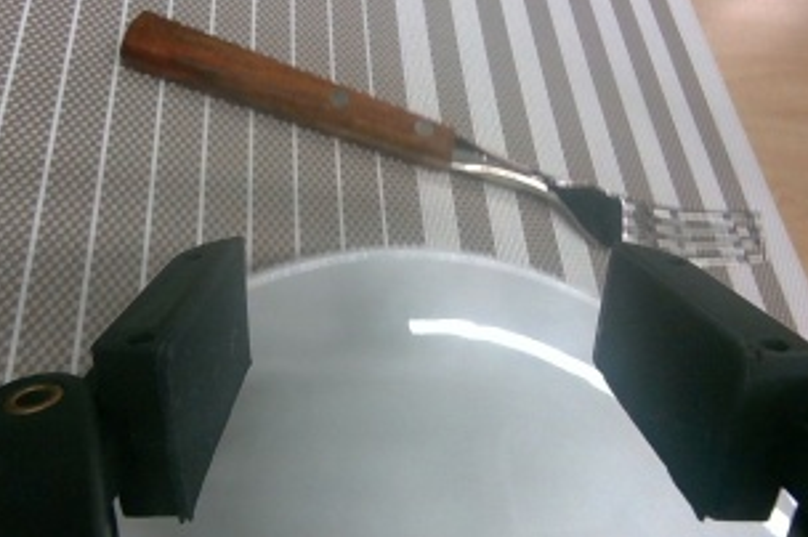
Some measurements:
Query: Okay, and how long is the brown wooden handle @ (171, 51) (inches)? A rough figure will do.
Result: Roughly 4in at its longest.
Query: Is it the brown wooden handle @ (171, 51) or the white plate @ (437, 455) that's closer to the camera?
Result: It's the white plate.
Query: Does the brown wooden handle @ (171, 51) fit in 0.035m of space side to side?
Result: yes
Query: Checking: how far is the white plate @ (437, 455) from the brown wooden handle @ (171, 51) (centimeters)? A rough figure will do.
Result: approx 13cm
